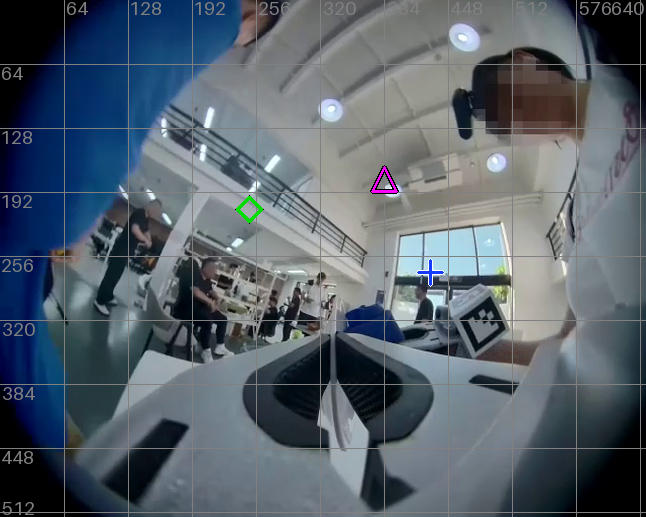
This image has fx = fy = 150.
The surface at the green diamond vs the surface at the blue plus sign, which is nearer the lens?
The surface at the green diamond

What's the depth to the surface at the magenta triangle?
16.6 ft

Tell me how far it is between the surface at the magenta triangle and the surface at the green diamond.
15.4 ft

